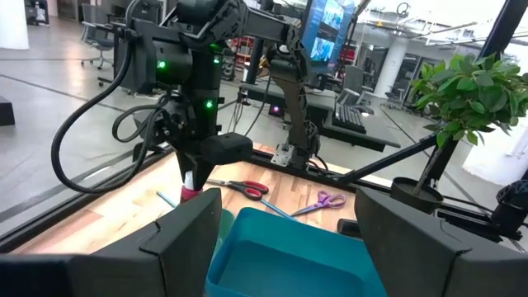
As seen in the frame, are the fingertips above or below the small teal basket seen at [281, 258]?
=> above
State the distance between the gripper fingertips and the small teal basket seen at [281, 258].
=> 41.4 cm
